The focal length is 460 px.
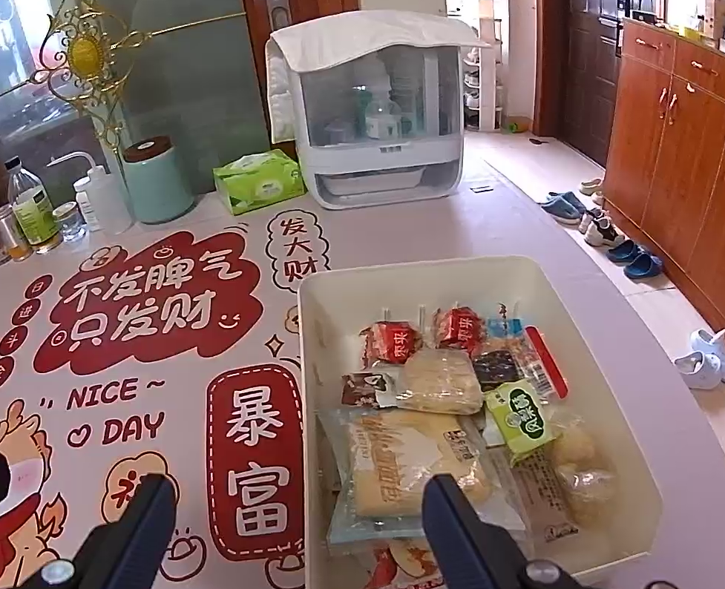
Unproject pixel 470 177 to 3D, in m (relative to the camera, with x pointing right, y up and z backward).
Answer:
(0.193, 0.208, -0.770)

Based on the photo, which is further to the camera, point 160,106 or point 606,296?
point 160,106

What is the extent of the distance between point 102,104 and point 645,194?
2.044 metres

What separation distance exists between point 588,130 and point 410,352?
2.929 meters

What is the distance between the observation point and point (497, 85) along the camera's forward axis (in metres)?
2.950

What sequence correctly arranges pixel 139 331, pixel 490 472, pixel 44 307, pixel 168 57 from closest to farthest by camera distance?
pixel 490 472, pixel 139 331, pixel 44 307, pixel 168 57

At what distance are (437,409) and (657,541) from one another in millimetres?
232

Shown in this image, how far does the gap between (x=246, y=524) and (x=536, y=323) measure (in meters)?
0.325

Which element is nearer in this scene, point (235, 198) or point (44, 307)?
point (44, 307)

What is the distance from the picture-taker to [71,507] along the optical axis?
31.5 cm

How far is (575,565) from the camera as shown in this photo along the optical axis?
0.850 ft

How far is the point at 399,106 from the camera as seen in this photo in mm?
614

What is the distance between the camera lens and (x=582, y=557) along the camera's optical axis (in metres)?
0.262

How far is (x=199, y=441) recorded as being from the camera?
0.376 metres

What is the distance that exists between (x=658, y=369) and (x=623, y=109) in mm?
1840

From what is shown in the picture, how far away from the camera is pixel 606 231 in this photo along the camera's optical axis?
1852mm

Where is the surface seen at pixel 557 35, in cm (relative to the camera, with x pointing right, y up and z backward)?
(137.4, 179.4, -253.6)

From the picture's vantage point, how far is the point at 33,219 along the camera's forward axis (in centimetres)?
64.4

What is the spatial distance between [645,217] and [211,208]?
1.881 metres

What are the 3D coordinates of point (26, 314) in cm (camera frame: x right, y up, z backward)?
(-50.0, -1.2, -54.6)

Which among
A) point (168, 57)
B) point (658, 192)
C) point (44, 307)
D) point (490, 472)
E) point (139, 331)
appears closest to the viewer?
point (490, 472)

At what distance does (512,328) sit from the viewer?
1.378 feet
